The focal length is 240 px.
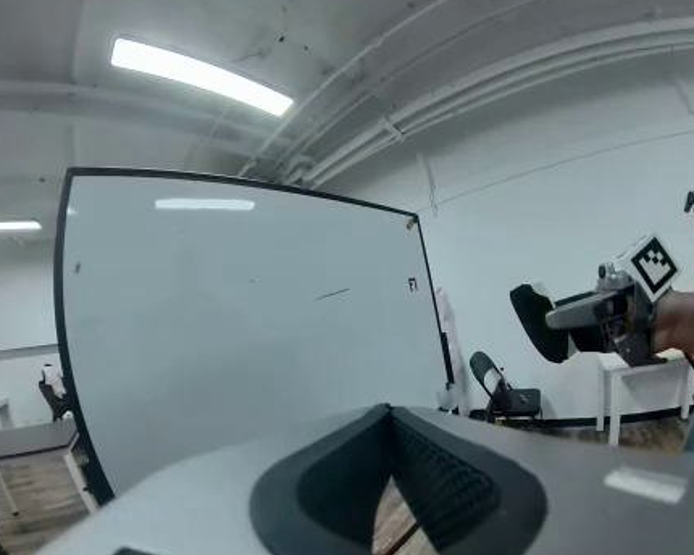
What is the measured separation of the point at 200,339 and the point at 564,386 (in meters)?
2.30

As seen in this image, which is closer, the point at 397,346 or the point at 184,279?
the point at 184,279

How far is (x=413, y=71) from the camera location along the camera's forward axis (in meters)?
2.03

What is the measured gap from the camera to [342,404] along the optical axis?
0.68 metres

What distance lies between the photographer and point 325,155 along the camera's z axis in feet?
8.98

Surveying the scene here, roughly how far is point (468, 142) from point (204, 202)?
233.8 cm

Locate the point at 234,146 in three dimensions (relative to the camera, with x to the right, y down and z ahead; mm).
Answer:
(-1404, -1603, 2732)

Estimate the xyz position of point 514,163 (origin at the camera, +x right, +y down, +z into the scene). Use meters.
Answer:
(1.400, -1.004, 1.695)

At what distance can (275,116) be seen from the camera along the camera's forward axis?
8.384 ft

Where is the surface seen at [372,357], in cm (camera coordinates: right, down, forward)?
(8.0, 26.7, 78.4)

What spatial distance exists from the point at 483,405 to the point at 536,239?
5.011 feet

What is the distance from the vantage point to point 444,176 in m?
2.17

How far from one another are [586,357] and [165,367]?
234.3 centimetres

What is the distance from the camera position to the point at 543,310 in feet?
0.80

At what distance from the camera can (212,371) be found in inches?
19.55

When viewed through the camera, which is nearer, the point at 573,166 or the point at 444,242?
the point at 573,166

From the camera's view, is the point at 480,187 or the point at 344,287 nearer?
the point at 344,287

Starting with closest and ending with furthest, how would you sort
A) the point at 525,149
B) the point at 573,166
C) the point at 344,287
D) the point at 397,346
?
the point at 344,287 < the point at 397,346 < the point at 573,166 < the point at 525,149

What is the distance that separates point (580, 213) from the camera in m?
1.33

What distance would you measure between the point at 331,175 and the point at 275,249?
2.22 meters

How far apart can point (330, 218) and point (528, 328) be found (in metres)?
0.67

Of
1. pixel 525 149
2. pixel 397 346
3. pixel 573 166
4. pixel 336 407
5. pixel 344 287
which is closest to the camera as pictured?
pixel 336 407

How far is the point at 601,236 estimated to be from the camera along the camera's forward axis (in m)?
1.22
